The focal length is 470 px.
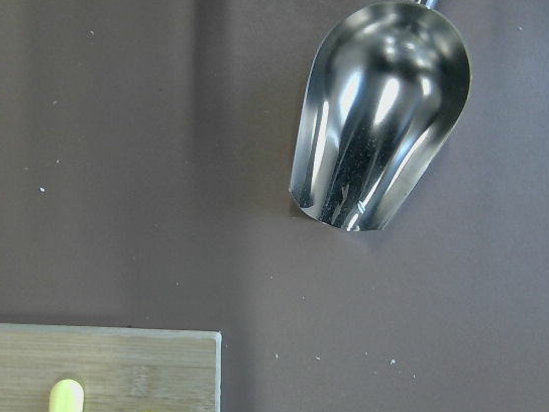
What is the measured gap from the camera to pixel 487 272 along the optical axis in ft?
1.08

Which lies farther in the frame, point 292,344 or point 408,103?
point 292,344

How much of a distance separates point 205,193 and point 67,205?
0.333 ft

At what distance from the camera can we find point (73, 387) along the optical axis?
12.38 inches

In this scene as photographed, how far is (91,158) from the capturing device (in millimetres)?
336

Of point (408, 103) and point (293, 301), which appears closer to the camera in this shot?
point (408, 103)

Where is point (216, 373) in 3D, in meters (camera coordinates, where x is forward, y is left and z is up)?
(0.320, 0.040, -0.114)

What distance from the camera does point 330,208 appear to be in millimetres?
317

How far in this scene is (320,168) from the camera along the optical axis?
308 mm

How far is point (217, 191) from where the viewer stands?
0.33 m

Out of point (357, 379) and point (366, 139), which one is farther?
point (357, 379)

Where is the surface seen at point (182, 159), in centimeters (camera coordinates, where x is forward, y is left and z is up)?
(33.4, 6.6, 3.4)

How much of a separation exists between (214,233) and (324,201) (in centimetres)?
8.2

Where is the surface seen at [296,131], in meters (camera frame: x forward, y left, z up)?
(0.331, -0.015, 0.053)

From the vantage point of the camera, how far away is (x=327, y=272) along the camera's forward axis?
33.2 cm

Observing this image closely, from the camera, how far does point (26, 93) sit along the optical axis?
1.103 feet

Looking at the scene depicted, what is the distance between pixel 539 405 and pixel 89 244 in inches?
13.24

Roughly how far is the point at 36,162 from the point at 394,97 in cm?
25.6

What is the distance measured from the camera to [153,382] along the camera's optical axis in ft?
1.05

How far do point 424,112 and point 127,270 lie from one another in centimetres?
23.1

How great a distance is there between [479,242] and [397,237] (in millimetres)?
57
